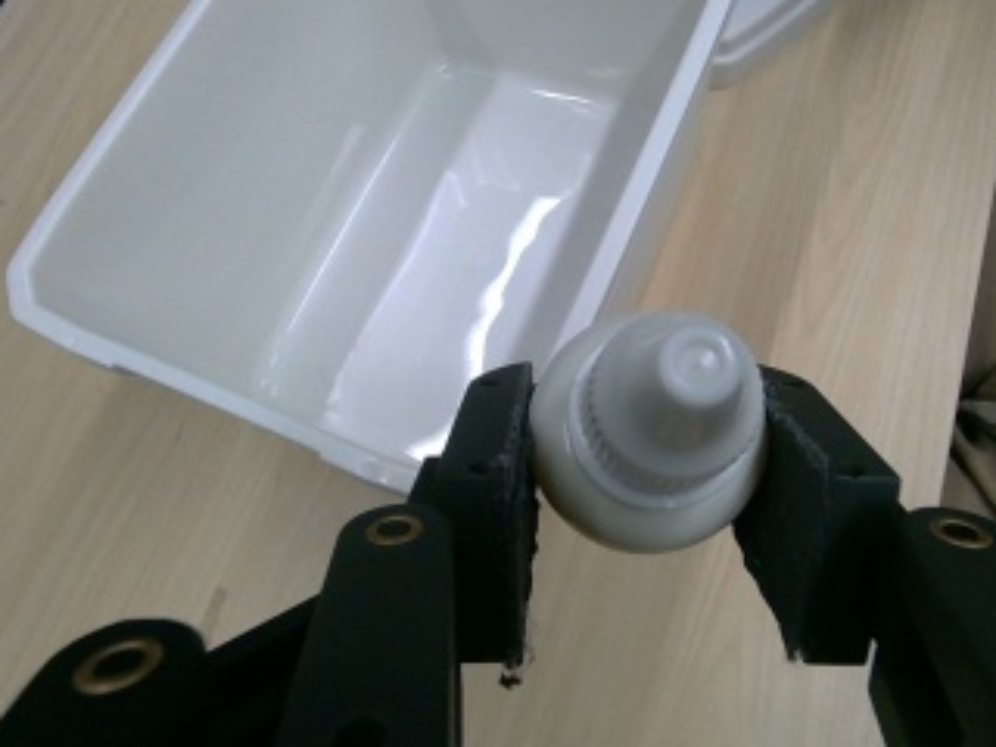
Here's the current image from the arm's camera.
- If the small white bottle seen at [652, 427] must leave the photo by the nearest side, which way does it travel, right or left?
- Right.
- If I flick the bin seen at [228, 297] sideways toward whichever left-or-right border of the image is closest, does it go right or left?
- Left.
